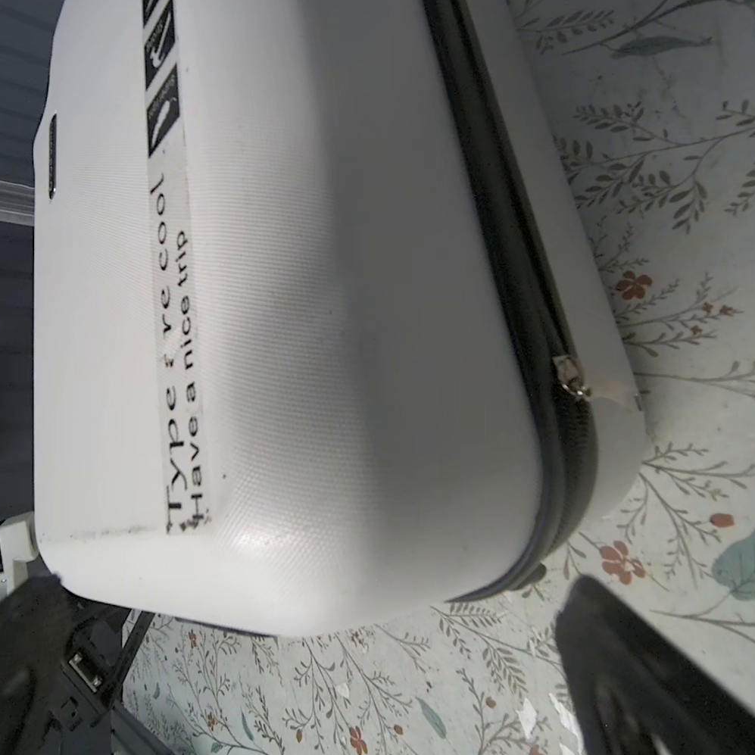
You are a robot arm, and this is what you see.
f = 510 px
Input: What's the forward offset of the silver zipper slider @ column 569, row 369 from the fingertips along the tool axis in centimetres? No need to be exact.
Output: About 8 cm.
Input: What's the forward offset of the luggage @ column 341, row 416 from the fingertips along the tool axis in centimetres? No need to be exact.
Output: About 4 cm.
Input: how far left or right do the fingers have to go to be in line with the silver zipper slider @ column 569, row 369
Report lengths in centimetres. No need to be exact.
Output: 9 cm to the right or so.
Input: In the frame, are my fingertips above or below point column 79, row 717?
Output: In the frame, the fingertips are above point column 79, row 717.
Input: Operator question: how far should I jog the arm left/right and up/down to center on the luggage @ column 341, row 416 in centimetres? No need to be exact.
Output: Adjust 1 cm to the right and 1 cm up.
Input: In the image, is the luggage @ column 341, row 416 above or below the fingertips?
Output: In the image, the luggage @ column 341, row 416 is above the fingertips.
